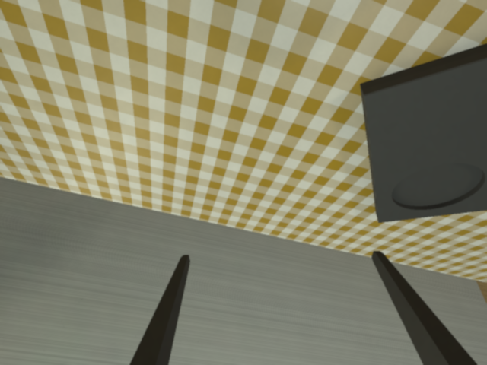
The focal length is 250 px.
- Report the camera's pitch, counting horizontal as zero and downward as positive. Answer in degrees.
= 38
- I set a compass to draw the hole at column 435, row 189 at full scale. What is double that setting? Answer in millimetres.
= 51
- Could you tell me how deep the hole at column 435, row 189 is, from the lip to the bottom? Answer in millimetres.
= 3
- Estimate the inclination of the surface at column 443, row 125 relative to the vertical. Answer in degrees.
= 90
